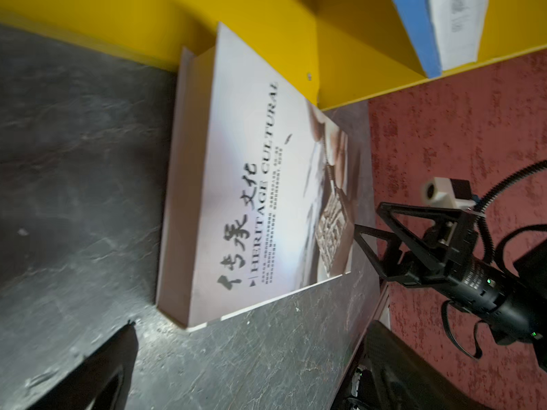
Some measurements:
<question>Checking: how far is the point at (428, 113) from my camera right now? Use millimeters.</question>
<answer>562</answer>
<question>Please determine how far apart the point at (140, 54) and the point at (286, 82) are. Use millimeters.</question>
<answer>110</answer>
<question>Nearer to camera: the point at (286, 82), or the point at (140, 54)?</question>
<answer>point at (140, 54)</answer>
